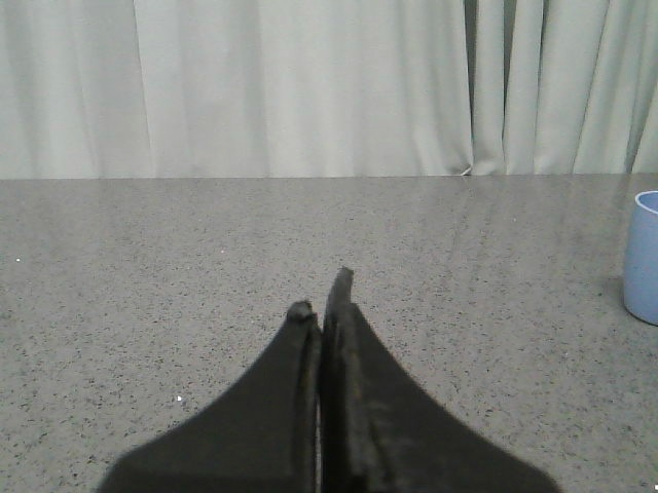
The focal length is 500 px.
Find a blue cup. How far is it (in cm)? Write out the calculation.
Position in the image: (641, 266)
Endpoints: (641, 193), (641, 318)
Size in pixels = 318 - 193 = 125 px
Physical size: about 11.2 cm
Depth = focal length * physical size / size in pixels = 500 * 11.2 / 125 = 44.8 cm
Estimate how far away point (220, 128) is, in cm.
79.7
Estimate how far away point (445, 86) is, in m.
0.794
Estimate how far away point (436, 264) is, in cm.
55.3
